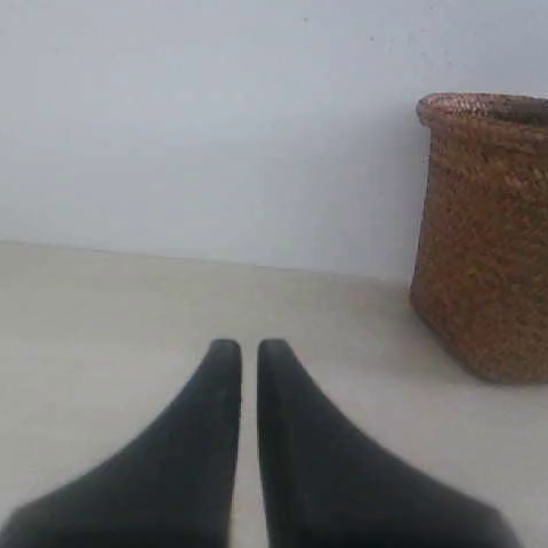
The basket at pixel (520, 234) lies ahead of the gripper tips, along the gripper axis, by 12.6 in.
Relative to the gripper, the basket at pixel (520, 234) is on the right.
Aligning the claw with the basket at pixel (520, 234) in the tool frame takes 8.1 in right and 2.9 in down.
